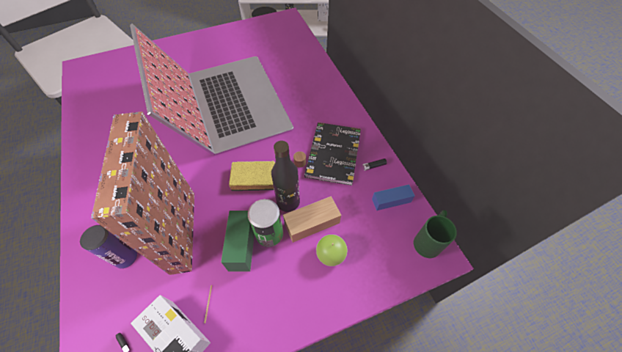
Depth estimate for the can at pixel (108,246), please. (Unit: centimetres) Answer in JSON.
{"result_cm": 64.1}
Which one is closer up, the book at pixel (333,154) or the block at pixel (238,242)? Answer in JSON.
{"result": "block"}
Who is nearer to the camera, the spot at (514,311) or the spot at (241,164)? Answer in JSON.
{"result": "spot at (241,164)"}
Straight-line distance, the spot at (172,203) to the block at pixel (238,242) in centimetres? Answer in JSON.
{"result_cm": 15.8}
Tell me how far into the scene the spot at (179,190) sits, measured from the camera. (Unit: centimetres) Answer in JSON.
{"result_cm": 71.7}
I'm trying to tell which is farther from the camera, the spot at (606,332) or the spot at (271,210). Answer in JSON.
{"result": "spot at (606,332)"}
